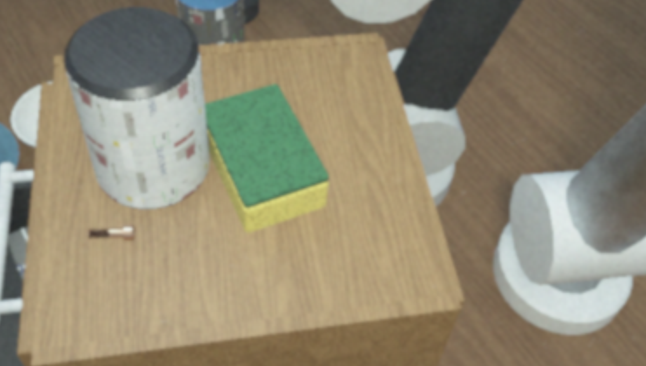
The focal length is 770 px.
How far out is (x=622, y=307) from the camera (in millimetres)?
812

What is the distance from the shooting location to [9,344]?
2.093ft

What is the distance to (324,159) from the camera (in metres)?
0.526

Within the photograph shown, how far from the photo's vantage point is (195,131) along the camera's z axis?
0.461 m

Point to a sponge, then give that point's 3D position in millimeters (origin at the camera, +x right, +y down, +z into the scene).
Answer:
[265,157], at (-36, -16, 482)

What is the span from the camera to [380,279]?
18.64 inches

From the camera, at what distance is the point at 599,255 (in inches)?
27.63

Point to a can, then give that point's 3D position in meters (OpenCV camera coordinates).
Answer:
(140, 105), at (-0.098, -0.042, 0.413)
